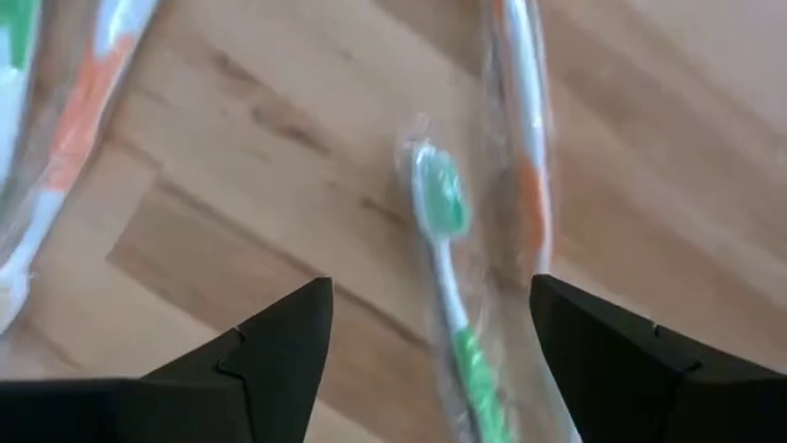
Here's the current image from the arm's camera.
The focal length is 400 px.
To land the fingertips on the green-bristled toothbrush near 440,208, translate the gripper 3 mm to the right, 10 mm up and 38 mm forward.
